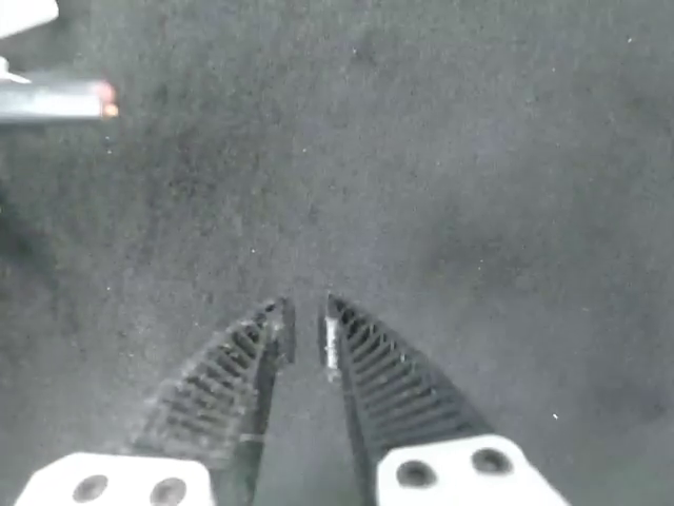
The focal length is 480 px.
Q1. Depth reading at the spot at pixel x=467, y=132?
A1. Looks like 196 mm.

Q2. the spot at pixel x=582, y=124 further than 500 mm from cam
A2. nope

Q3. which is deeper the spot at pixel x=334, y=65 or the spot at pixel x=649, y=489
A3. The spot at pixel x=649, y=489.

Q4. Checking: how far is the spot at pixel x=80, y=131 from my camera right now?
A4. Close to 181 mm.

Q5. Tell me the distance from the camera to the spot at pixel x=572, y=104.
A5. Around 199 mm.

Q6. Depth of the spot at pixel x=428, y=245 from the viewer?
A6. Close to 200 mm.

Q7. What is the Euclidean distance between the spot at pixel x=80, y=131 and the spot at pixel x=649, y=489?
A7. Somewhere around 294 mm.

